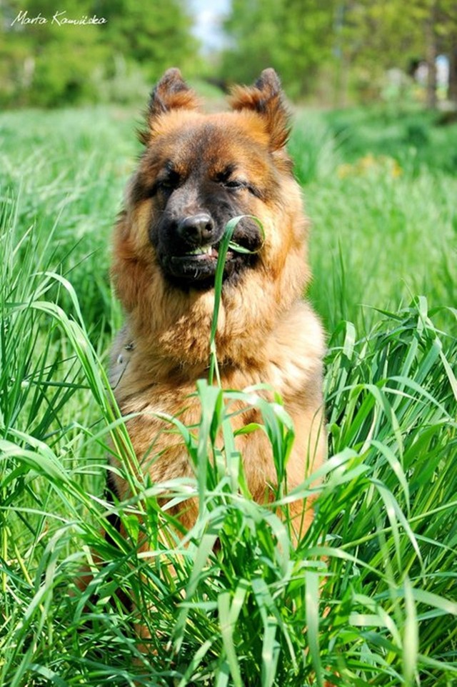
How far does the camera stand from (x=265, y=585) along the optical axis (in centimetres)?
167

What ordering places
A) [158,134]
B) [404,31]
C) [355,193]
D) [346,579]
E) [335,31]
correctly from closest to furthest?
[346,579] < [158,134] < [355,193] < [404,31] < [335,31]

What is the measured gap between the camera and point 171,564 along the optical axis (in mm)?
2186

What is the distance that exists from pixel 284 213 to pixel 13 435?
1.44m

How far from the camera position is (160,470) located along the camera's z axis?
2.49 meters

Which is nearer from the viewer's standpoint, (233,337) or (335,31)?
(233,337)

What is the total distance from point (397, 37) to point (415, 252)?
1045 inches

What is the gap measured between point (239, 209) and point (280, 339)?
54 centimetres

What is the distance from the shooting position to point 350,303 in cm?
396

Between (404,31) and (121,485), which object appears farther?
(404,31)

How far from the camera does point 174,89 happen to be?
11.2ft

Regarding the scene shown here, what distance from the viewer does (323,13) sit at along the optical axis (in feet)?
121

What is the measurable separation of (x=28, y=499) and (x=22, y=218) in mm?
2225

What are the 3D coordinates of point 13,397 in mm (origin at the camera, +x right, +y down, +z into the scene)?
(-664, 167, 2275)

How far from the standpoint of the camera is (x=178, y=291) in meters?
2.91

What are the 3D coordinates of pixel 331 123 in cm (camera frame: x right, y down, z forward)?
(272, -580, 1942)

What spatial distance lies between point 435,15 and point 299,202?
22.4m

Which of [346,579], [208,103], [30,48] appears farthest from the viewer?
[30,48]

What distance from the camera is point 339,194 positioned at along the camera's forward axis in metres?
7.48

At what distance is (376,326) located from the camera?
2936 mm

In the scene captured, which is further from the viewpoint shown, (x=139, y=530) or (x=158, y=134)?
(x=158, y=134)

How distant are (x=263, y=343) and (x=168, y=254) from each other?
1.61 ft

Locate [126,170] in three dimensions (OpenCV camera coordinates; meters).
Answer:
(-1.02, -1.73, 7.36)
